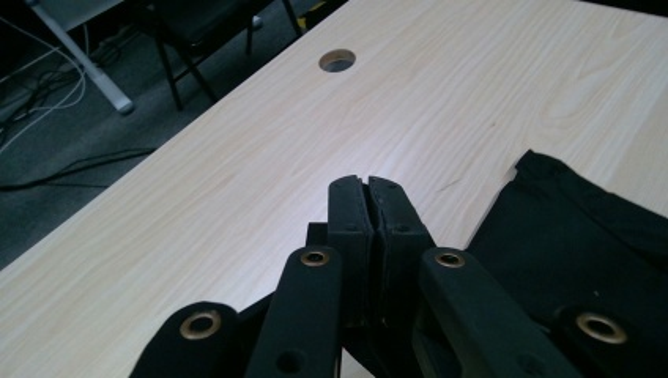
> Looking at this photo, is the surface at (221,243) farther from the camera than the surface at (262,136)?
no
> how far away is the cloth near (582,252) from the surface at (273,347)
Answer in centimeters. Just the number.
29.3
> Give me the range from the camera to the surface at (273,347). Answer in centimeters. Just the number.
5.1
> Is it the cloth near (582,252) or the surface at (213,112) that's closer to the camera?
cloth near (582,252)
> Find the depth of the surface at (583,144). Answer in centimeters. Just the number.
32.1
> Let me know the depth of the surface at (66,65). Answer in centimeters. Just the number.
170.5
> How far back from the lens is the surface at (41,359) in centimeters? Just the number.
29.2
